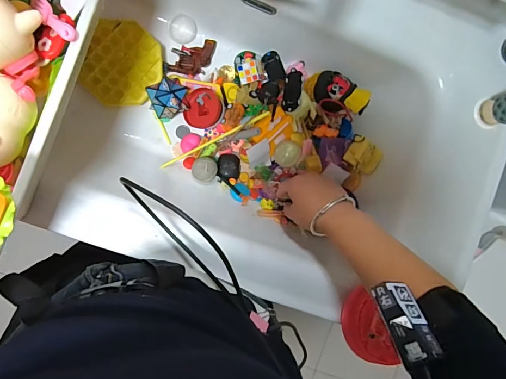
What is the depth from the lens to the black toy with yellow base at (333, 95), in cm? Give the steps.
Edges: (308, 77), (363, 112)
Real span parallel to the image plane ≈ 10.2 cm
Apparent span = √((363 - 308)² + (112 - 77)²) = 65 px
Focal length ≈ 360 px
Depth = focal length · real span / apparent span = 360 · 10.2 / 65 = 56.5 cm
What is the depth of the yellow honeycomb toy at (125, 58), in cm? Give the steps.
Edges: (120, 19), (120, 107)
Real span parallel to the image plane ≈ 13.7 cm
Apparent span = 107 - 19 = 88 px
Depth = focal length · real span / apparent span = 360 · 13.7 / 88 = 56.0 cm
